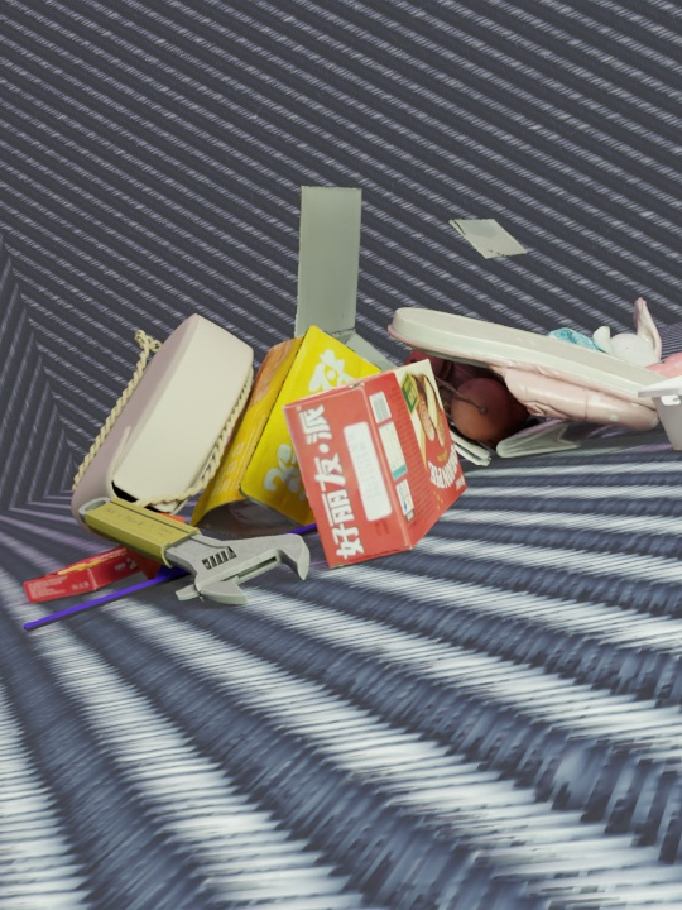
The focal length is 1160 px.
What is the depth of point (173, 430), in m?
1.018
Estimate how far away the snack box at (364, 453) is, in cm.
84.7
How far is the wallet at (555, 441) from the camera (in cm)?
107.5
